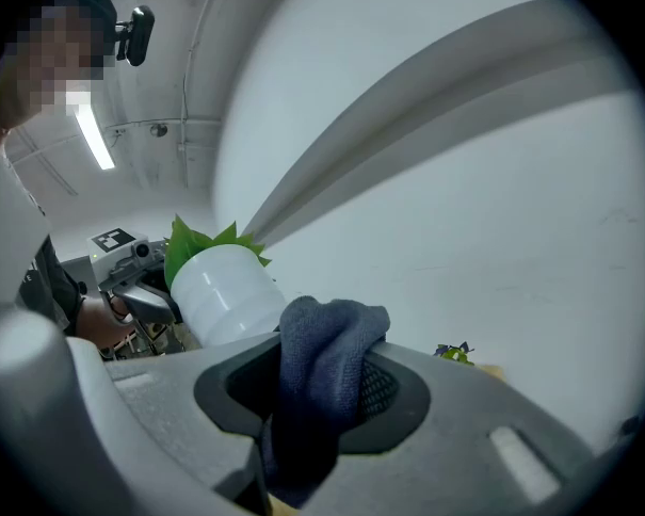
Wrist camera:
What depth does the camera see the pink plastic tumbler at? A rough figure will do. Not found.
I want to know how far the cloth is from the camera. A rough figure will do. 8 centimeters.
Point (300,155) is how far from the camera? A rough figure will do. 46 centimeters.
